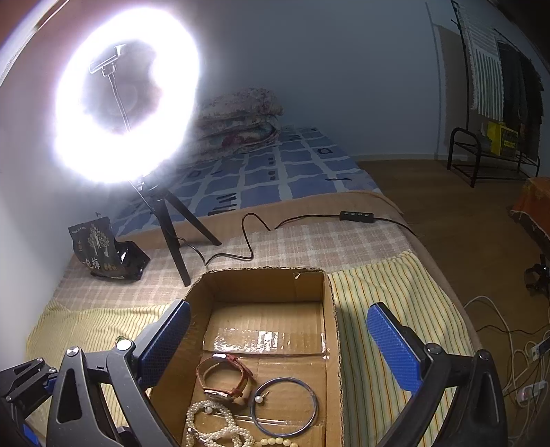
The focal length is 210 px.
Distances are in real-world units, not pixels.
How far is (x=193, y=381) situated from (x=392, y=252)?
1.136 feet

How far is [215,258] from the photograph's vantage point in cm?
38.2

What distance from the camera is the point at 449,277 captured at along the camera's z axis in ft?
1.905

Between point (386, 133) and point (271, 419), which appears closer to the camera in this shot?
point (271, 419)

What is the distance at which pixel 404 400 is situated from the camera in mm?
130

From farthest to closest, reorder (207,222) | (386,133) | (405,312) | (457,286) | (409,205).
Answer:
1. (386,133)
2. (409,205)
3. (457,286)
4. (207,222)
5. (405,312)

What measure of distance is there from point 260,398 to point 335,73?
5.417ft

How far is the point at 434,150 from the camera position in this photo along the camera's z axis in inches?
56.62

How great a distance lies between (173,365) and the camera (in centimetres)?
17.3

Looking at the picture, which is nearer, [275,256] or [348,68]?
[275,256]

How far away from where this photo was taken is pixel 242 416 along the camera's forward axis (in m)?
0.151

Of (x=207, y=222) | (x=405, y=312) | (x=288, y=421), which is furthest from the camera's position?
(x=207, y=222)

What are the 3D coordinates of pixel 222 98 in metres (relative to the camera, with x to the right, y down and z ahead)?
(-0.250, -0.601, 0.868)

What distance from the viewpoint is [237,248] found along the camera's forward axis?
0.394 meters

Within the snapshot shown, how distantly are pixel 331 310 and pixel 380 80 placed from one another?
1.681 meters

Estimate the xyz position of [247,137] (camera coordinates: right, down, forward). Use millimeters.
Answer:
(-134, -422, 981)

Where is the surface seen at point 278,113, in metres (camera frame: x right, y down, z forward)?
(0.016, -0.529, 0.930)

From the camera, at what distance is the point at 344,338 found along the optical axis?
212 mm

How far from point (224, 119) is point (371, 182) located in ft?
2.394

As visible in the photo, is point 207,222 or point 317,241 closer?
point 317,241

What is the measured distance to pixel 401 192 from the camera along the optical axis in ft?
3.655

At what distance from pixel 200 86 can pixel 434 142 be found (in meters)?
1.941

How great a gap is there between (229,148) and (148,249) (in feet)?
2.320
